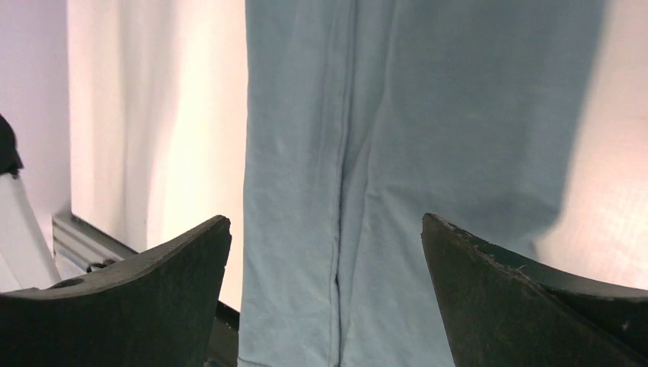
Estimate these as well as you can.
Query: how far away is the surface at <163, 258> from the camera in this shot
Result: 0.093m
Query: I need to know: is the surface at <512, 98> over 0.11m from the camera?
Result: yes
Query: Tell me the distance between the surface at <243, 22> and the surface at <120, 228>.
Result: 0.356m
